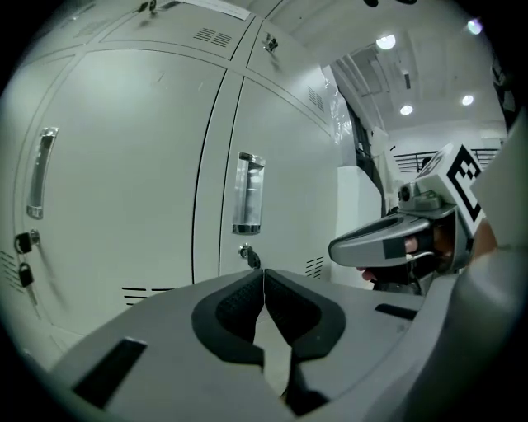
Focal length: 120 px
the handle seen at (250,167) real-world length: 108 mm
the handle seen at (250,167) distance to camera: 163 mm
